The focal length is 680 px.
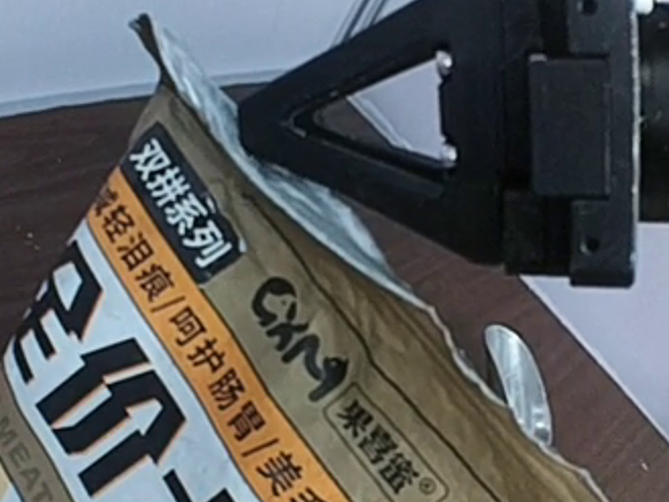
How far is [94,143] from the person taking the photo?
0.595 meters

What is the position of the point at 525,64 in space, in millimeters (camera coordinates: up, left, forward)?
(39, -39, 134)

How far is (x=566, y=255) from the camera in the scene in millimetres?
136

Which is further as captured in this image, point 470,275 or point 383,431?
point 470,275

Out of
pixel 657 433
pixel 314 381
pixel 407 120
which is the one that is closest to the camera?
pixel 314 381

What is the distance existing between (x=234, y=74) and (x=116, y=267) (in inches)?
24.68

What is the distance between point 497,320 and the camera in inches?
26.47

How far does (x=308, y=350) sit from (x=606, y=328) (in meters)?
0.665

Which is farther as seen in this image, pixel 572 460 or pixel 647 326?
pixel 647 326

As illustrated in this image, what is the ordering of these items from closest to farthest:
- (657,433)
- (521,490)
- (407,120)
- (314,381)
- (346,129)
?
(521,490)
(314,381)
(657,433)
(346,129)
(407,120)

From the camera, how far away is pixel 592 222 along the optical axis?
0.125 metres

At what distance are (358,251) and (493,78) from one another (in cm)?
6.1

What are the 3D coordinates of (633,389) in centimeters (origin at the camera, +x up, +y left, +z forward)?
(-16.4, -35.5, 74.9)

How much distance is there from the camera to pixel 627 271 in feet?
0.411

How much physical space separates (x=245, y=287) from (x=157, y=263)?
0.030m

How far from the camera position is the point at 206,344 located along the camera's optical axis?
19.0 centimetres

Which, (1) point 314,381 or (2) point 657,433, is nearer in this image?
(1) point 314,381

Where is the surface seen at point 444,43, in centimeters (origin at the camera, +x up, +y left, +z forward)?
(4.5, -2.4, 14.4)

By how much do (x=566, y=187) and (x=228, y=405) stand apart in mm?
108

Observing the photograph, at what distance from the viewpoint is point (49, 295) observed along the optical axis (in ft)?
0.698

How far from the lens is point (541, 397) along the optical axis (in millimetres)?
539

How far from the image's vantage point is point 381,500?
0.161m
